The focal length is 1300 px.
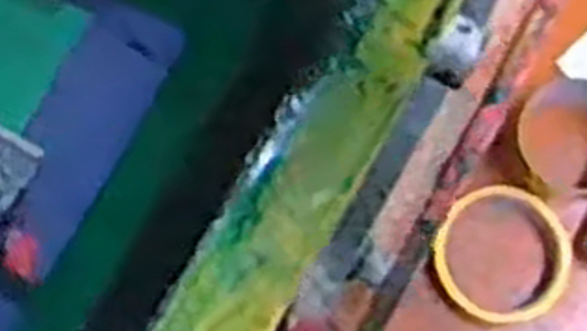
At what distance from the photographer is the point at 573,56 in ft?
3.15

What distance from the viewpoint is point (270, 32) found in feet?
1.94

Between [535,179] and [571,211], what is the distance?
1.26 inches

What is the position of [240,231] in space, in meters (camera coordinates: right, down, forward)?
(-0.021, 0.026, 0.508)

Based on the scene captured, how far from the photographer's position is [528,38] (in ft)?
1.98

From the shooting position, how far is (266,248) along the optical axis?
0.51 metres

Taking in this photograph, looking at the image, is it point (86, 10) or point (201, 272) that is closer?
point (201, 272)

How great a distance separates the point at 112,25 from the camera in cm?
57.5

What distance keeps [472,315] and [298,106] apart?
422 millimetres

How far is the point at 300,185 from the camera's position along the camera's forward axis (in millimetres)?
511

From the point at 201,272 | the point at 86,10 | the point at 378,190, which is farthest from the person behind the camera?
the point at 378,190

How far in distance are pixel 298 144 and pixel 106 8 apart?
0.12 metres

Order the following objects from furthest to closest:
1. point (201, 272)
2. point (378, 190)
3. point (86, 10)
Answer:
point (378, 190) > point (86, 10) > point (201, 272)

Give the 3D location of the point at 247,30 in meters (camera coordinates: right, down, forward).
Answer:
(-0.021, -0.061, 0.591)

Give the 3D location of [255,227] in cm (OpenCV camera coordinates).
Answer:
(-1.5, 2.4, 50.7)

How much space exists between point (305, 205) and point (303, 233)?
0.01 metres

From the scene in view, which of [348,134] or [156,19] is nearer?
[348,134]

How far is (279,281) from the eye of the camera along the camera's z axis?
1.654ft

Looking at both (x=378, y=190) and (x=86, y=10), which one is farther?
(x=378, y=190)

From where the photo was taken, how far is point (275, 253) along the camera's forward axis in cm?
50.6

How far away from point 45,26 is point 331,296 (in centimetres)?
29.8

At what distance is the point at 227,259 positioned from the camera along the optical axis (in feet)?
1.66

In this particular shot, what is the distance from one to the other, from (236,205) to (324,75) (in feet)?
0.21
